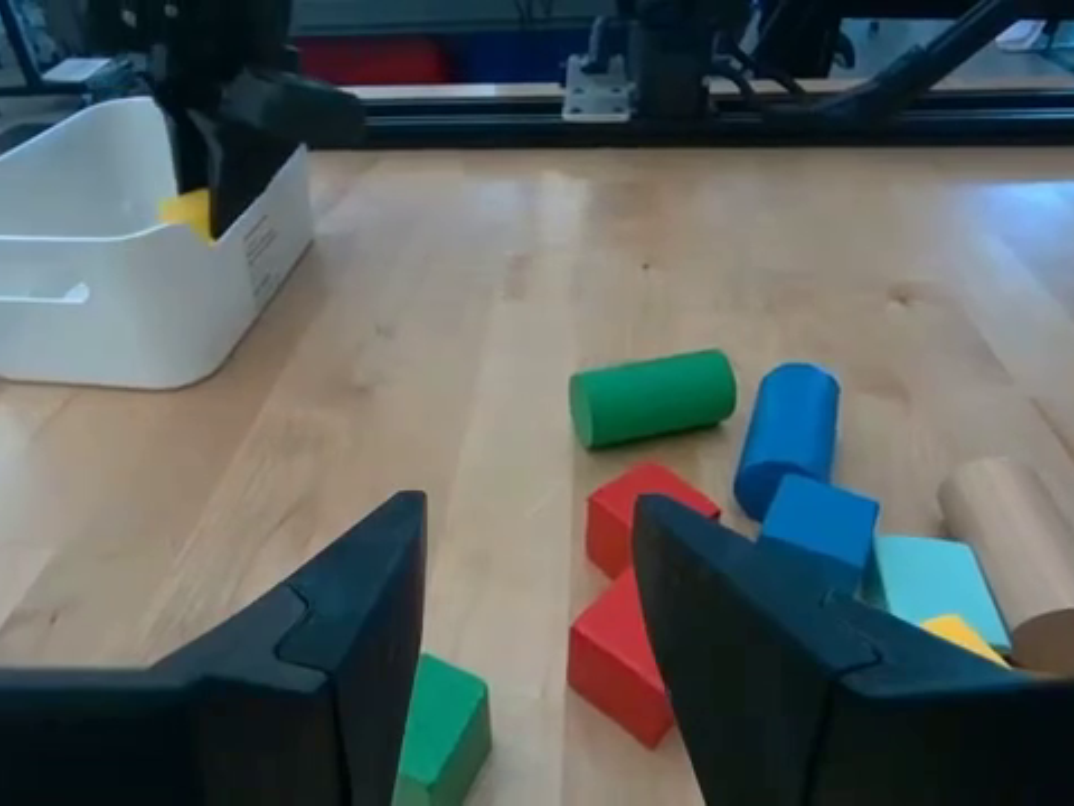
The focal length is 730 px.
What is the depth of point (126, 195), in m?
0.461
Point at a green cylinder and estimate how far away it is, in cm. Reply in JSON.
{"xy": [652, 397], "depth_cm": 28.0}
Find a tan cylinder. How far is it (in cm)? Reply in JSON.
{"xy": [1028, 558], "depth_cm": 20.8}
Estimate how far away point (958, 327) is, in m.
0.345
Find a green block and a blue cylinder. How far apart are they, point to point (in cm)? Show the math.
Green block: at (441, 728), depth ≈ 17.5 cm
Blue cylinder: at (788, 437), depth ≈ 25.1 cm
Gap across the image ≈ 13.6 cm
Depth gap = 25.1 - 17.5 = 7.6 cm
Total distance = √(gap across the image² + depth gap²) = √(13.6² + 7.6²) = 15.6 cm
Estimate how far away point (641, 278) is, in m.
0.400
